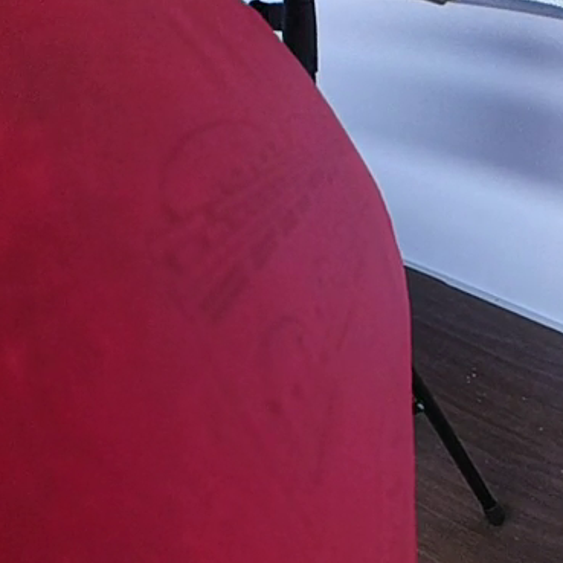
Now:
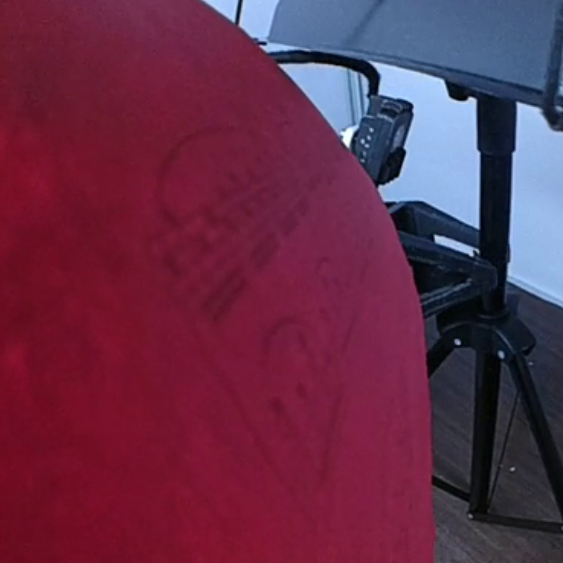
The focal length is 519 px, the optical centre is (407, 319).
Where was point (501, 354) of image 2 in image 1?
hidden
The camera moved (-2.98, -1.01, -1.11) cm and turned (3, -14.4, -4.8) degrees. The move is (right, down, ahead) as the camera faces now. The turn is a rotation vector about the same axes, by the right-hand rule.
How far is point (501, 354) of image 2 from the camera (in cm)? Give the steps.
In image 1: hidden, so can't triangulate
Depth by eye ≈ 34.3 cm
